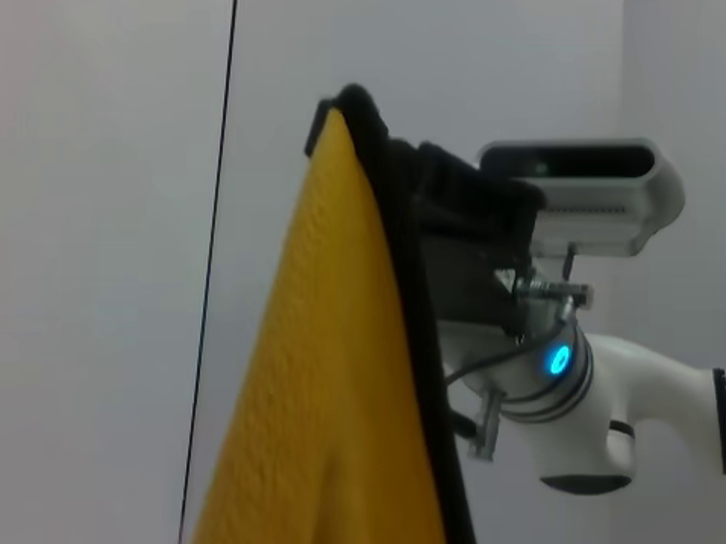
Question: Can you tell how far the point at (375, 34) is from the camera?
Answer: 92.3 cm

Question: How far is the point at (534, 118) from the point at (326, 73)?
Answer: 20.7 cm

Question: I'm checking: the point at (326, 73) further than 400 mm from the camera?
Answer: Yes

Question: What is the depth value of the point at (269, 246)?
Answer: 87.3 cm

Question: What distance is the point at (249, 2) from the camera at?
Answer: 95.2 cm

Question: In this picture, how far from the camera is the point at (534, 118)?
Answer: 87.4 cm

